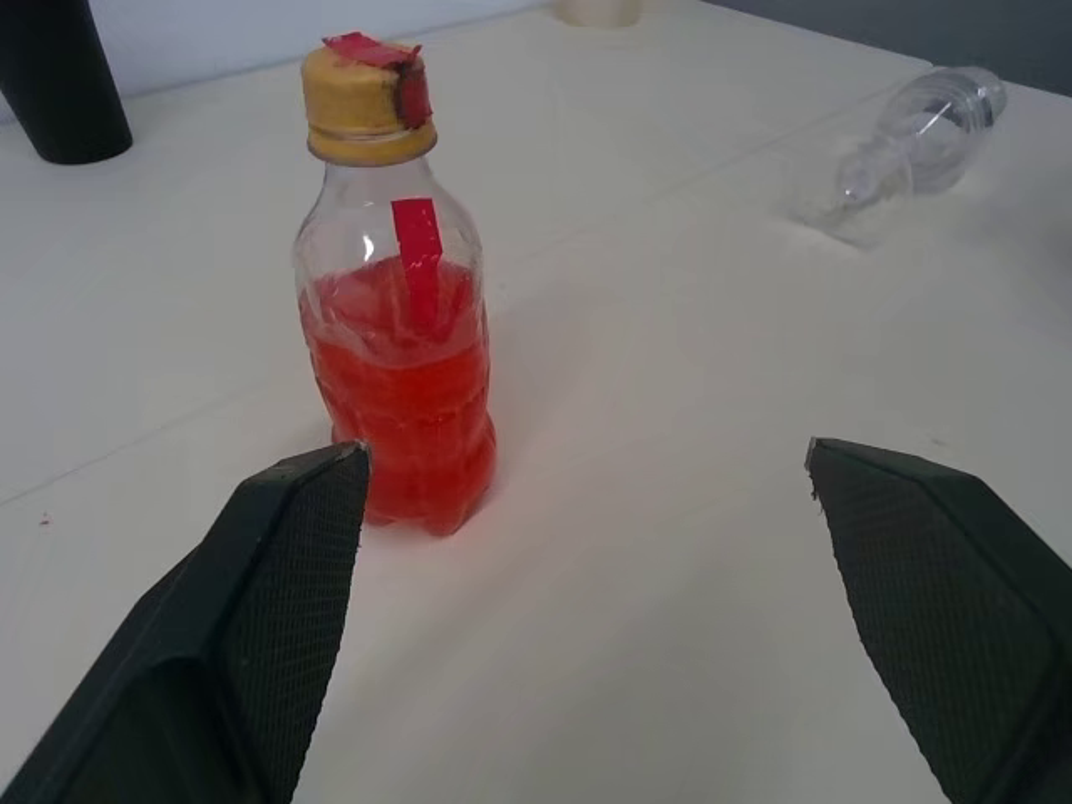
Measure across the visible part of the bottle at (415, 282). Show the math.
Physical size ≈ 5.3 cm
Edge pixels: (298, 291), (481, 277)
Size in pixels = √((481 − 298)² + (291 − 277)²) = 184 px
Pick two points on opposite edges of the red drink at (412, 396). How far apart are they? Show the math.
Physical size ≈ 5.3 cm
Edge pixels: (332, 418), (487, 377)
Size in pixels = √((487 − 332)² + (418 − 377)²) = 160 px
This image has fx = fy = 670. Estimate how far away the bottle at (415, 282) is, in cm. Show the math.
Distance from the camera = focal length × physical size ÷ size in pixels = 670 × 5.3 ÷ 184 = 19.3 cm
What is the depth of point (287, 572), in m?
0.070
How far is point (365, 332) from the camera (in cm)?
18.7
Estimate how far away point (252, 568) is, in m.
0.063
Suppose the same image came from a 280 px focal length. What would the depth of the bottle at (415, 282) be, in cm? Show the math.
Distance from the camera = focal length × physical size ÷ size in pixels = 280 × 5.3 ÷ 184 = 8.1 cm
